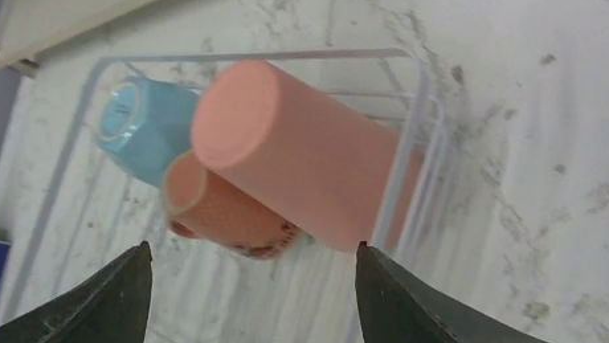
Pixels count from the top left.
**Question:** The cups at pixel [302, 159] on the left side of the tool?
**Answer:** no

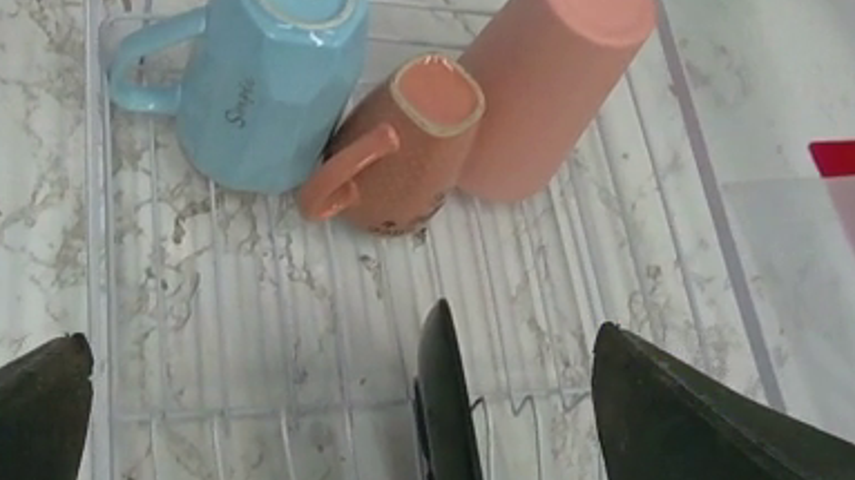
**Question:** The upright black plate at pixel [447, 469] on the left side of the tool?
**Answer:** no

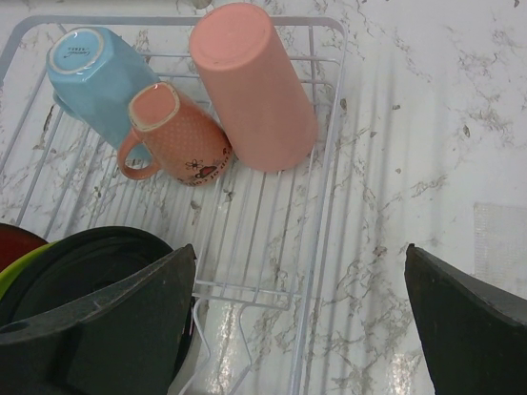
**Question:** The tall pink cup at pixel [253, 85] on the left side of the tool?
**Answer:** yes

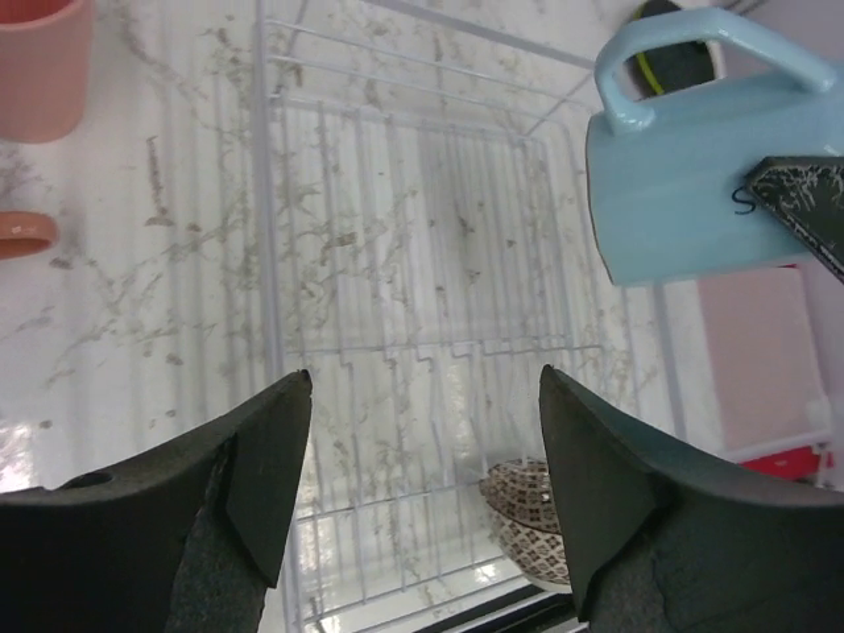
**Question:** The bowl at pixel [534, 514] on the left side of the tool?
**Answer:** no

